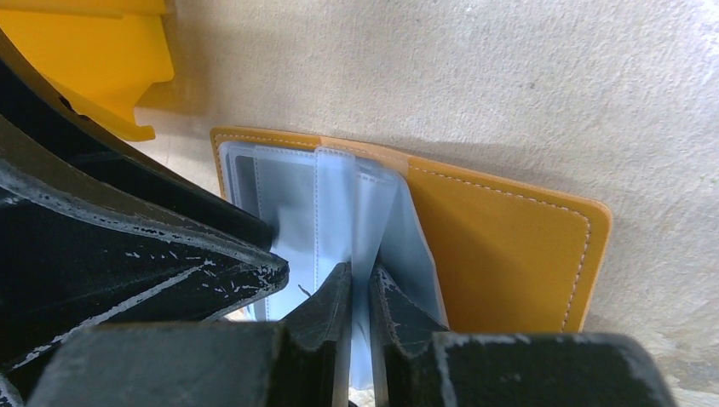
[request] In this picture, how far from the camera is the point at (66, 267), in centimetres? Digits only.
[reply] 9.4
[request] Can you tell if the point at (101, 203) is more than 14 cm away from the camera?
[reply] no
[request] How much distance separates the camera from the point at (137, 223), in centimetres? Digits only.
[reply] 9.4
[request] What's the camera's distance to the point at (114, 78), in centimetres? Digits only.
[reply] 15.4
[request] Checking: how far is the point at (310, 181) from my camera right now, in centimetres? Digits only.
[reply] 14.2
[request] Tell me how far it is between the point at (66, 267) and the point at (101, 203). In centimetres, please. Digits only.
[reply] 2.3
